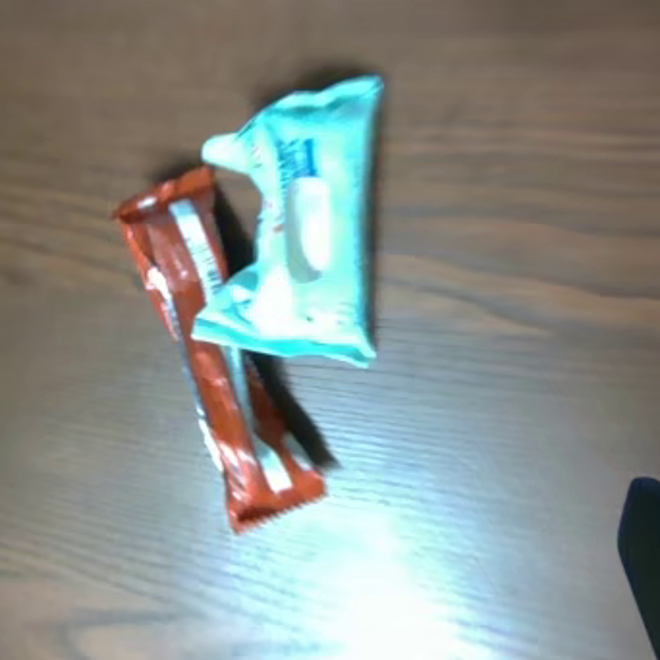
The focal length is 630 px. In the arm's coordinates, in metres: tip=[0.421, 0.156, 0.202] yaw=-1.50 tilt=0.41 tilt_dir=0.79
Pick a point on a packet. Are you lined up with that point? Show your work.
Packet: pixel (273, 479)
Going straight down, the gripper lands at: (411, 343)
Error right in the picture ≈ -0.060 m
Error up in the picture ≈ -0.064 m
Picture right, in the arm's axes = (cos(yaw), sin(yaw)) = (cos(-1.50), sin(-1.50)) = (0.071, -0.997)
Picture up, in the arm's axes = (-sin(yaw), cos(yaw)) = (0.997, 0.071)
Move = error right · picture right + error up · picture up = -0.060 · (0.071, -0.997) + (-0.064) · (0.997, 0.071) = (-0.068, 0.055) m
Target = tip + move = (0.421, 0.156) + (-0.068, 0.055) = (0.353, 0.211) m
Distance to move = √((-0.068)² + 0.055²) = 0.087 m
Lined up (within 0.02 m)? 0.087 ≥ 0.02, so no
